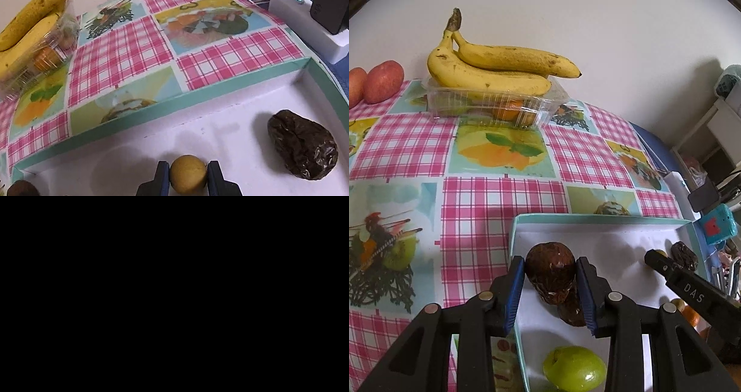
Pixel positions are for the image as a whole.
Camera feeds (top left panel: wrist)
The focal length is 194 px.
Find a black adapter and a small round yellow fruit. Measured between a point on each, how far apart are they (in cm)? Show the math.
Black adapter: at (332, 2), depth: about 11.8 cm
Small round yellow fruit: at (188, 174), depth: about 10.5 cm
Gap across the image: about 19.5 cm
Depth gap = 11.8 - 10.5 = 1.3 cm
Distance = sqrt(gap across the image^2 + depth gap^2) = sqrt(19.5^2 + 1.3^2) = 19.5 cm
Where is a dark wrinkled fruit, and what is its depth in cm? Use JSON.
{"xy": [304, 148], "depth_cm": 9.6}
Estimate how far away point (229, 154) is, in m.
0.129
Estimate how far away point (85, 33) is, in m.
0.254
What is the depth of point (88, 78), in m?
0.186
